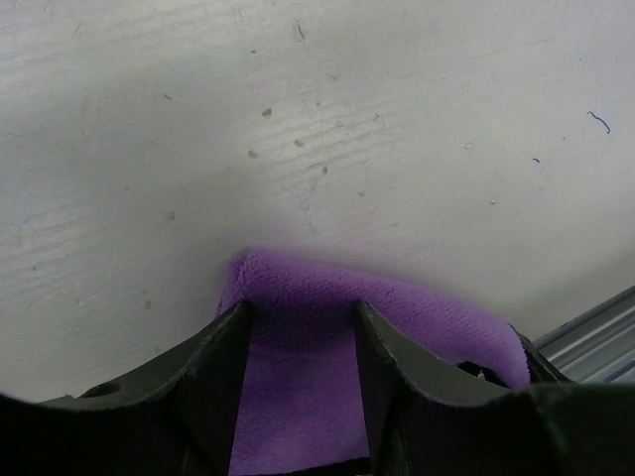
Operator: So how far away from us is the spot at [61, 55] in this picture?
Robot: Around 10.9 cm
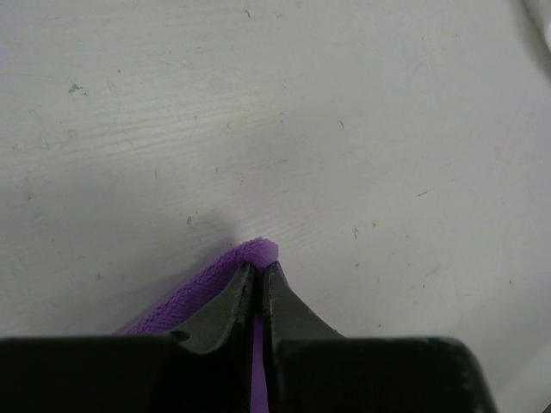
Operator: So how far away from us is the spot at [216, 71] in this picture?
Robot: Around 15.8 cm
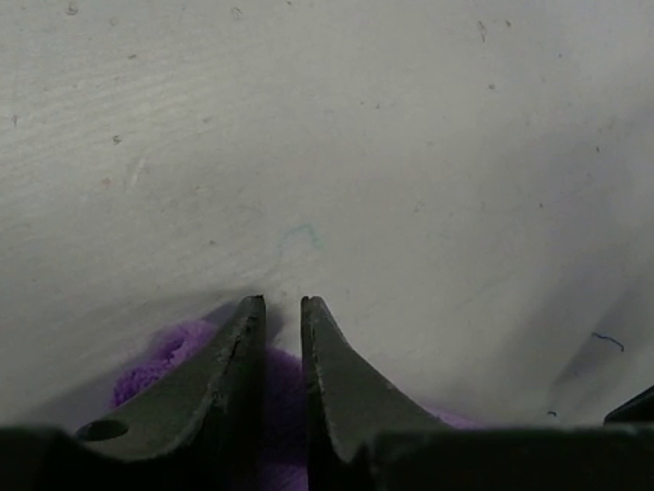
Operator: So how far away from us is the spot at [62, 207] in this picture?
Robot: Around 12.9 cm
